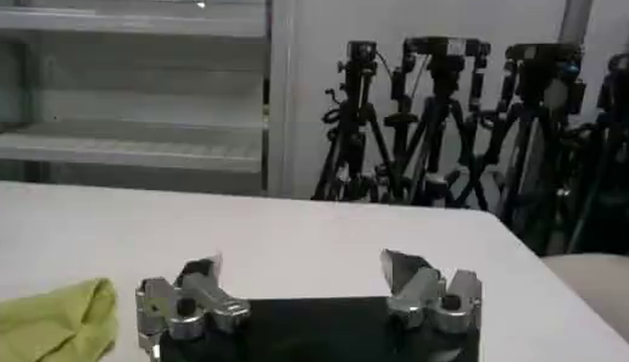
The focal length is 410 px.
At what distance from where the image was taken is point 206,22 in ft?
3.447

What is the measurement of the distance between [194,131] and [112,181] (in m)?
0.399

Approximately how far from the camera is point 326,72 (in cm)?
154.6

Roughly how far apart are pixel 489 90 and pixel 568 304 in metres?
1.316

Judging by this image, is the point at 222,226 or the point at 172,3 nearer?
the point at 222,226

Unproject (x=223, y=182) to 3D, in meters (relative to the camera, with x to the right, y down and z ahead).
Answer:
(-0.342, 0.005, 1.502)

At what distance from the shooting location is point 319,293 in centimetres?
42.3

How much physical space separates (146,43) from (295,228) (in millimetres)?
1133

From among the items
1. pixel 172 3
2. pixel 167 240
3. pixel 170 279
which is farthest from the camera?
pixel 172 3

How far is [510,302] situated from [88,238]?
50.2 cm

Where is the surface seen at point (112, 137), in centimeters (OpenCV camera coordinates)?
(-65.3, -14.2, 127.1)

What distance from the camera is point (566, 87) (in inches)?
45.57

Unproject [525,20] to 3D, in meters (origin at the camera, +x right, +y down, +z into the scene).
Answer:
(0.800, -0.609, 1.552)

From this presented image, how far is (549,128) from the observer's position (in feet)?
3.954

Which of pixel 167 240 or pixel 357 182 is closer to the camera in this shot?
pixel 167 240

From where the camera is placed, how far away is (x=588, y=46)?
1584 millimetres

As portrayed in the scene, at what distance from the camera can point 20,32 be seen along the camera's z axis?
1342 millimetres

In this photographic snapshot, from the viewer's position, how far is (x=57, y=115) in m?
1.453

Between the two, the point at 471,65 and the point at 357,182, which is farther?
the point at 471,65

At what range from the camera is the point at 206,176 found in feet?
4.908

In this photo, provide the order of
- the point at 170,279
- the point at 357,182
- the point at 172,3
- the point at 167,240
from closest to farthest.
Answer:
the point at 170,279 → the point at 167,240 → the point at 357,182 → the point at 172,3

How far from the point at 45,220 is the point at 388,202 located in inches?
37.60

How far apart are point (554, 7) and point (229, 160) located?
135.5 centimetres
